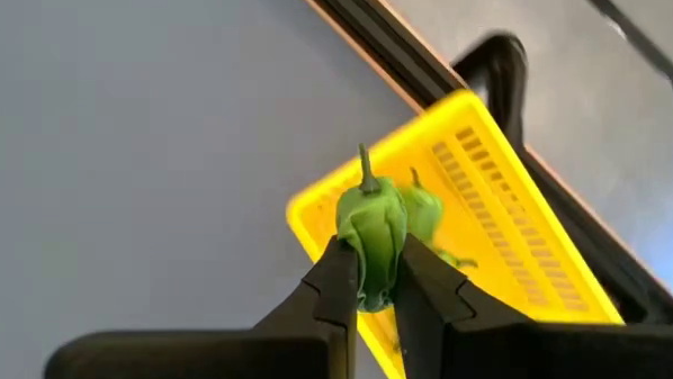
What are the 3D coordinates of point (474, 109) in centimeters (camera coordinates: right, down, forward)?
(6.9, -4.0, 18.4)

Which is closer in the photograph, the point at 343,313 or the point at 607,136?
the point at 343,313

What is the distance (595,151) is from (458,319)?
1.492 meters

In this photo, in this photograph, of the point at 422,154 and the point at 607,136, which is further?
the point at 607,136

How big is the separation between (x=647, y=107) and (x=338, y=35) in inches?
61.55

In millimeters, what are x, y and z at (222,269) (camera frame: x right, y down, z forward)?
(-65, 45, 206)

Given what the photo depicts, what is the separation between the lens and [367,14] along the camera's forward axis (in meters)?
0.225

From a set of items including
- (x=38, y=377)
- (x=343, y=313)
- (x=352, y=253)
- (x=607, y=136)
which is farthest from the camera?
(x=607, y=136)

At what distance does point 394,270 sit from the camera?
91mm

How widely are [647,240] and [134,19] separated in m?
1.583

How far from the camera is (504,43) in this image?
219mm

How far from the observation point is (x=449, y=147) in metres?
0.212

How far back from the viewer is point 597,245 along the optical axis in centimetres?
23.6

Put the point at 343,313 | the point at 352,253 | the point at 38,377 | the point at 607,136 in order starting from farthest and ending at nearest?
the point at 607,136
the point at 38,377
the point at 352,253
the point at 343,313

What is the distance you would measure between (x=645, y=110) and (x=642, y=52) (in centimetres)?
22.2

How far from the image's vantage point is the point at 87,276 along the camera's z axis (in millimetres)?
193

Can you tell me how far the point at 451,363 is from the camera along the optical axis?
0.059 m

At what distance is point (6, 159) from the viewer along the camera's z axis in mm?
193

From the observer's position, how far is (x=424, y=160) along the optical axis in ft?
0.745

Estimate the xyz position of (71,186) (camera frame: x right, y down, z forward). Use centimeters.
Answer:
(-14.6, -0.2, 19.7)

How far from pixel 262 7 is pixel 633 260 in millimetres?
288

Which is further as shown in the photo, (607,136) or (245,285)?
(607,136)

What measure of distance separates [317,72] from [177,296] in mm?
156
